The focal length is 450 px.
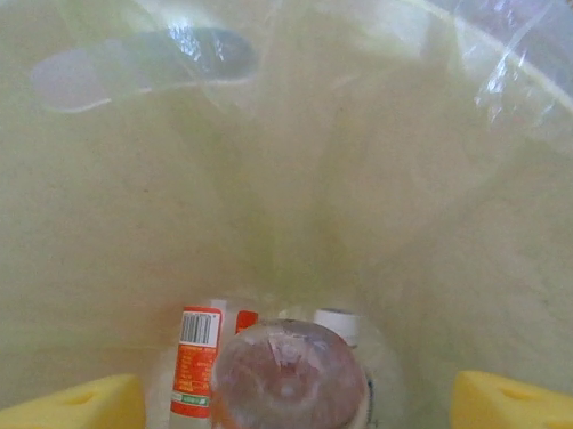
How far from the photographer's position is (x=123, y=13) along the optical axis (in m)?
0.146

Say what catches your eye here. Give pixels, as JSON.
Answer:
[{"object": "blurred bottle seen end-on", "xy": [288, 403]}, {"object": "barcode-labelled bottle", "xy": [199, 374]}]

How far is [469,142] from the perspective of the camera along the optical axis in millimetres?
131

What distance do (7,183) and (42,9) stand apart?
0.261 ft

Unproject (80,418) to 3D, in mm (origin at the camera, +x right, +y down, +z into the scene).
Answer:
(-33, 32, 70)

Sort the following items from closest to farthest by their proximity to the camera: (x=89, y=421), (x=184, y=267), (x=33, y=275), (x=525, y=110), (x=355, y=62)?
(x=89, y=421) < (x=525, y=110) < (x=355, y=62) < (x=33, y=275) < (x=184, y=267)

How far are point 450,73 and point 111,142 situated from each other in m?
0.148

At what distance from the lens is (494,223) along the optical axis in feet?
0.467

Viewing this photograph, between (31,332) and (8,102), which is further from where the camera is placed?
(31,332)

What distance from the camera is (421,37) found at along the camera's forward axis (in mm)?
121

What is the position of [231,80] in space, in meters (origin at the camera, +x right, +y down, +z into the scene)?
(-0.021, -0.051, 0.172)

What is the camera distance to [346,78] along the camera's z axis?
0.150m

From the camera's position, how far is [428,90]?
0.434 ft

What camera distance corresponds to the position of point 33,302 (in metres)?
0.235

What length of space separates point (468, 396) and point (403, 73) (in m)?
0.092

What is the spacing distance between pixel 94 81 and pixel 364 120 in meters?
0.103

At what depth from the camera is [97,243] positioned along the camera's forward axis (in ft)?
0.812

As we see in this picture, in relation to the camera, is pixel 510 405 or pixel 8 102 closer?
pixel 510 405
